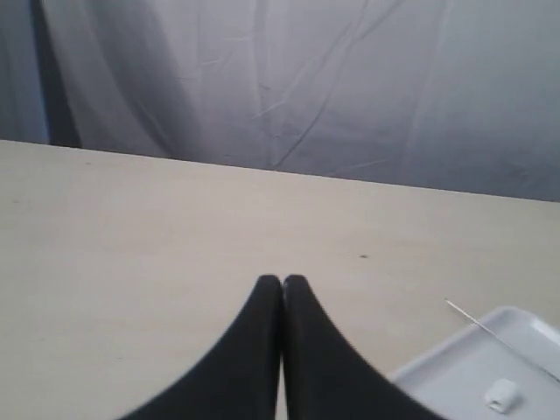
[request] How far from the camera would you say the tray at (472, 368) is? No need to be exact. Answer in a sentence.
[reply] The tray at (472, 368) lies at roughly 0.40 m from the camera.
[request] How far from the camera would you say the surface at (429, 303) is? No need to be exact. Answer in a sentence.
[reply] The surface at (429, 303) lies at roughly 0.48 m from the camera.
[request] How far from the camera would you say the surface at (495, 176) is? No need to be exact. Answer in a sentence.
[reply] The surface at (495, 176) lies at roughly 0.89 m from the camera.
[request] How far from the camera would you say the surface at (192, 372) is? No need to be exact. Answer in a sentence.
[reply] The surface at (192, 372) lies at roughly 0.07 m from the camera.
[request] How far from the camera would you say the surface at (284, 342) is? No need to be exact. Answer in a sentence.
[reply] The surface at (284, 342) lies at roughly 0.10 m from the camera.
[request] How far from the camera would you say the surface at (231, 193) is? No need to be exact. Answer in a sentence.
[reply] The surface at (231, 193) lies at roughly 0.61 m from the camera.
